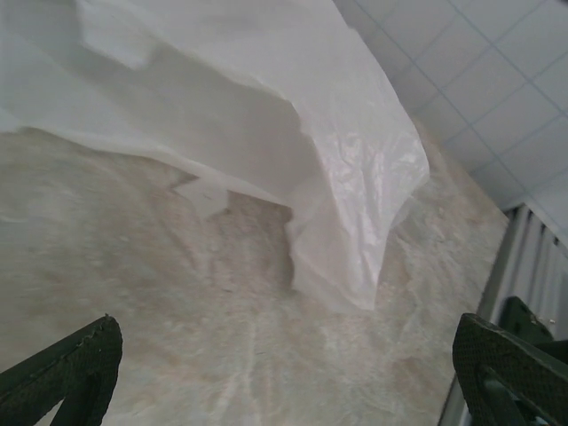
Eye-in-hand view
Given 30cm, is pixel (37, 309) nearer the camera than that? Yep.
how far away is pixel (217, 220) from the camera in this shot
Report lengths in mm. 274
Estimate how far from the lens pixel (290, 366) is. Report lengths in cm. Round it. 25
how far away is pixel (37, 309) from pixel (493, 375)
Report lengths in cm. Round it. 22
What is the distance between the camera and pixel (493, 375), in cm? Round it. 8
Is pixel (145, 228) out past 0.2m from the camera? Yep.
